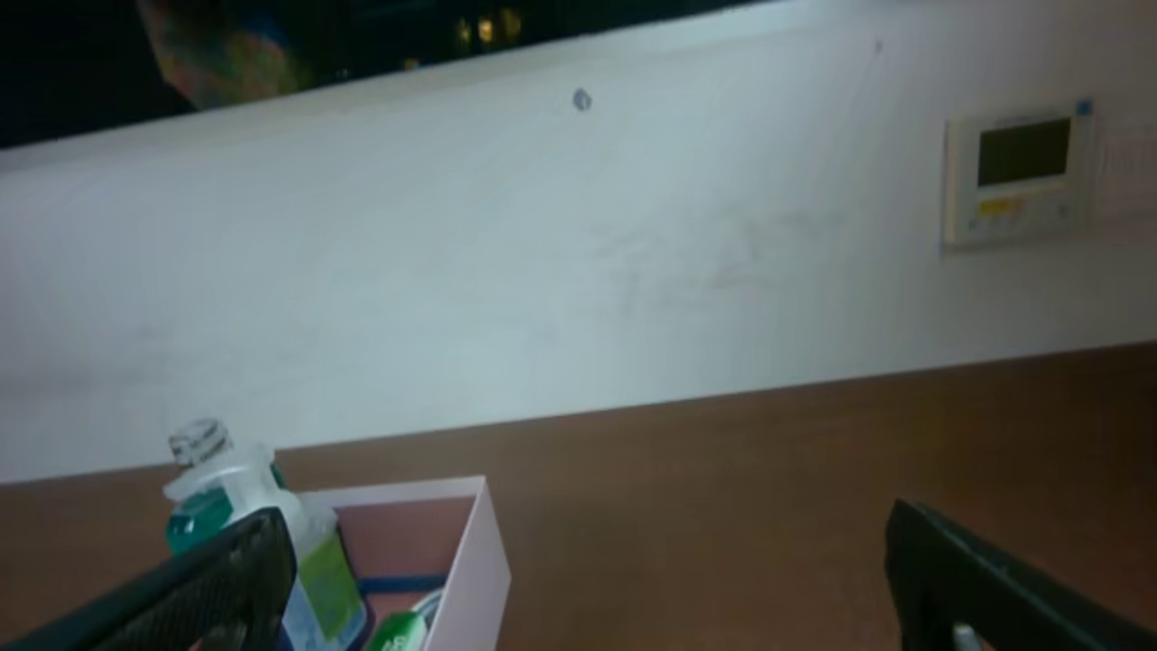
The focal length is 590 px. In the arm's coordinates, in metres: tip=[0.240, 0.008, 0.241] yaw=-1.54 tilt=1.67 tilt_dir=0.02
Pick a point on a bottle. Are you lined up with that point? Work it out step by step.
Bottle: pixel (230, 485)
Going straight down, the gripper lands: below the image
Offset right in the image ~ -0.219 m
Offset up in the image ~ 0.208 m
Image right, in the arm's axes = (cos(yaw), sin(yaw)) = (cos(-1.54), sin(-1.54)) = (0.031, -1.000)
Image up, in the arm's axes = (-sin(yaw), cos(yaw)) = (1.000, 0.031)
Move = offset right * image right + offset up * image up = -0.219 * (0.031, -1.000) + 0.208 * (1.000, 0.031) = (0.201, 0.225) m
New position = tip + move = (0.240, 0.008) + (0.201, 0.225) = (0.441, 0.233) m
Distance to move = sqrt(0.201**2 + 0.225**2) = 0.302 m
Lined up (within 0.02 m)? 0.302 >= 0.02, so no
